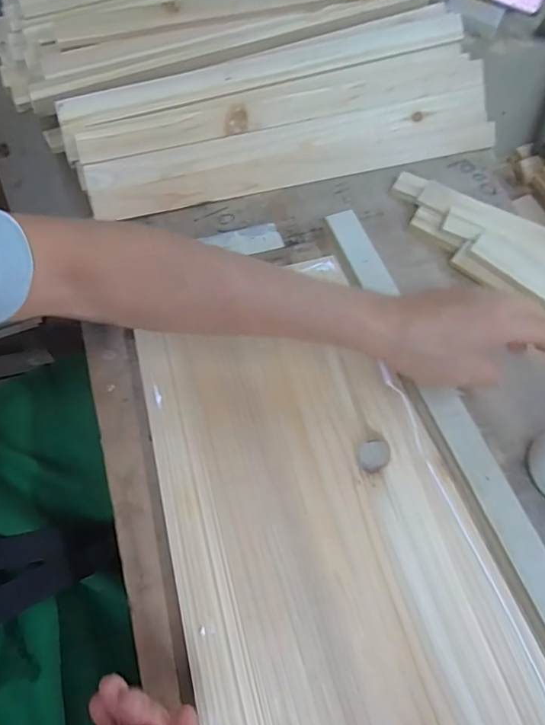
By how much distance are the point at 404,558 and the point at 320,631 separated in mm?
78

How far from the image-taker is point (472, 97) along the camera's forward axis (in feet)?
1.846

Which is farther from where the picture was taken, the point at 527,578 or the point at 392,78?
the point at 392,78

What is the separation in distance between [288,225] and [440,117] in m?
0.231

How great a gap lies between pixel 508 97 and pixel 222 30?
1.197 ft

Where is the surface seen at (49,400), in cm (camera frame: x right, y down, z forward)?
(-22.4, 3.6, 47.4)

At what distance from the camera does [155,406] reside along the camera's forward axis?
39.5 centimetres

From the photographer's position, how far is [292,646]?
1.096 feet

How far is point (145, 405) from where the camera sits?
396 mm

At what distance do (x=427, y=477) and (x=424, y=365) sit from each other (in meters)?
0.101

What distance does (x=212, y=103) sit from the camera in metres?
0.480

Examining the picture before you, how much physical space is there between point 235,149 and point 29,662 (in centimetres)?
48.2

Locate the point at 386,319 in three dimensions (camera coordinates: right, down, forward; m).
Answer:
(0.074, -0.030, 0.332)

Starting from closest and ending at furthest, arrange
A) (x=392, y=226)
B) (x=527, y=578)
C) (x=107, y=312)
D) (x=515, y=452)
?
(x=107, y=312)
(x=527, y=578)
(x=515, y=452)
(x=392, y=226)

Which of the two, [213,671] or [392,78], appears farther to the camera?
[392,78]

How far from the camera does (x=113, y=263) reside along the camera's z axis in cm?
30.6

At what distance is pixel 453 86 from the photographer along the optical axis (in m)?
0.555

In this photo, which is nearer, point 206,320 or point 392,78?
point 206,320

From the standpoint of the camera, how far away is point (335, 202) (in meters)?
0.508

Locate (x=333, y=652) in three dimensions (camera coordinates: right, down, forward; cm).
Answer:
(3.8, 19.1, 33.4)

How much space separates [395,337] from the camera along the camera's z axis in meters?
0.330

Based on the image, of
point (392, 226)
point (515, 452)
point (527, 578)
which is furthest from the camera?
point (392, 226)

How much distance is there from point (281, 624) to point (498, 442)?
0.226 metres
